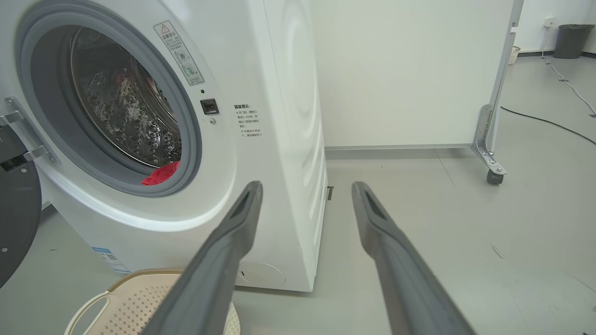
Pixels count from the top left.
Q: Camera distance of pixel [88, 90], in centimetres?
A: 42.7 centimetres from the camera.
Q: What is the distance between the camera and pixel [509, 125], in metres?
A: That's 1.101 metres.
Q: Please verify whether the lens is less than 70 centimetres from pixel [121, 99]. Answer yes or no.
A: Yes
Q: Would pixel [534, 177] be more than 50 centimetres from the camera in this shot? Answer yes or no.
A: Yes
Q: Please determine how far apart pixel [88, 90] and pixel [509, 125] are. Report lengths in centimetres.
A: Roughly 164.4 centimetres.
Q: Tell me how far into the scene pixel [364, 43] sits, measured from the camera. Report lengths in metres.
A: 0.760 metres or so.
